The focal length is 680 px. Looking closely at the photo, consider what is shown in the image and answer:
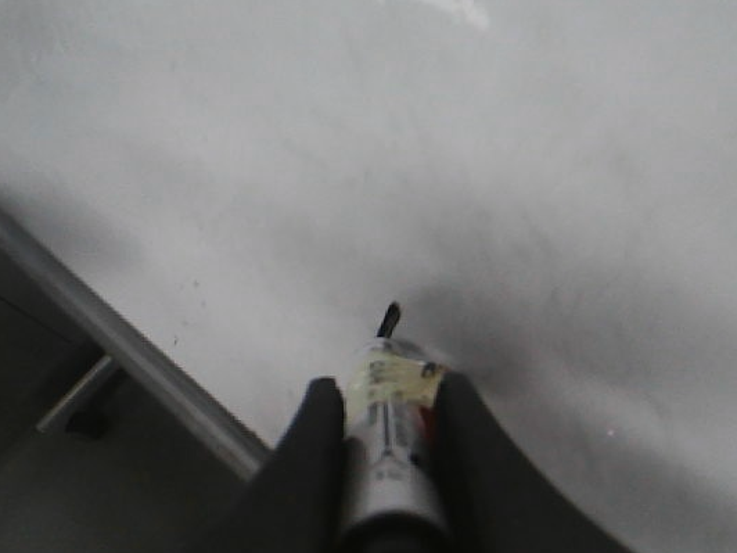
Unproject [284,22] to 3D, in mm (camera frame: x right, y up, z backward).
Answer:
(-25, 76, -202)

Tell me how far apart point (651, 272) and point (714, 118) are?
0.04m

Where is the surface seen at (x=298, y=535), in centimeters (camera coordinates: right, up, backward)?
(-0.7, -2.6, -7.1)

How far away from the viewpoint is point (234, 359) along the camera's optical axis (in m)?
0.25

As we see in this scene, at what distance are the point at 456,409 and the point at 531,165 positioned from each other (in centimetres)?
8.7

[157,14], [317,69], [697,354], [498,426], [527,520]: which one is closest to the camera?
[527,520]

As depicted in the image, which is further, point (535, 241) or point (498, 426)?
point (535, 241)

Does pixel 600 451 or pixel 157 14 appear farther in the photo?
pixel 157 14

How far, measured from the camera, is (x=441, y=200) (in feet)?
0.61

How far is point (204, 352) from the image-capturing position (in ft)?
0.86

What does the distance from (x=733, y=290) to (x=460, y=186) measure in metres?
0.07

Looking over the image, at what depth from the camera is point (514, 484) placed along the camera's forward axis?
8.0cm

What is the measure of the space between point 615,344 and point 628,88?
61mm

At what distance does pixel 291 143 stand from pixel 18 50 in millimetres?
161

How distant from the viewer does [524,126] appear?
0.543ft

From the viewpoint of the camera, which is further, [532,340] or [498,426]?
[532,340]

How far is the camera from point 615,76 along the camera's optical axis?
0.492 ft

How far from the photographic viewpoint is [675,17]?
140 millimetres

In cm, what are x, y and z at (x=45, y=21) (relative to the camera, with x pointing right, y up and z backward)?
(-13.0, 10.3, -27.7)

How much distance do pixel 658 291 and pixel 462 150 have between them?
6.0cm

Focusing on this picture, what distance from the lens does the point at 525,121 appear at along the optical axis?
0.17m

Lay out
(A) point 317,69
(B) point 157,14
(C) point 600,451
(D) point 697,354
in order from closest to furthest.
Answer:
1. (D) point 697,354
2. (C) point 600,451
3. (A) point 317,69
4. (B) point 157,14

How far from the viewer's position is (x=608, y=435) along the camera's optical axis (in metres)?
0.17
